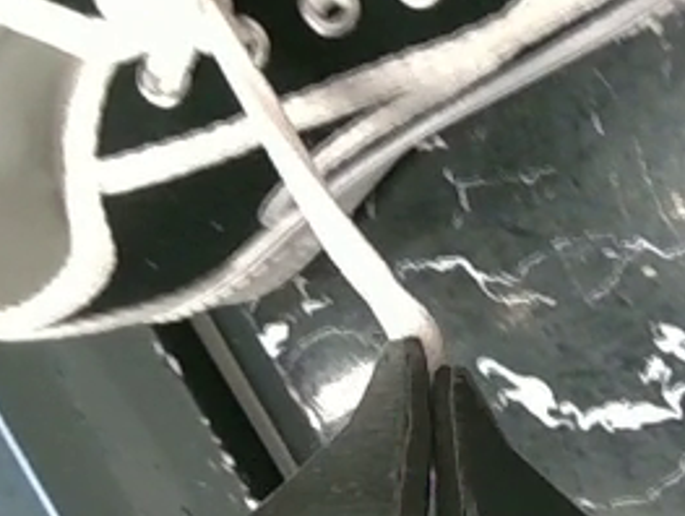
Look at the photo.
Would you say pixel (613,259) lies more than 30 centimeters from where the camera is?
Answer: no
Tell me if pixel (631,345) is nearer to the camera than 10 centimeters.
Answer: no
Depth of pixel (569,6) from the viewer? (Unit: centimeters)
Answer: 14.0
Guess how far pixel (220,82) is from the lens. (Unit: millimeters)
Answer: 163
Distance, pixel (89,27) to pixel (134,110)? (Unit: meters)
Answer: 0.015
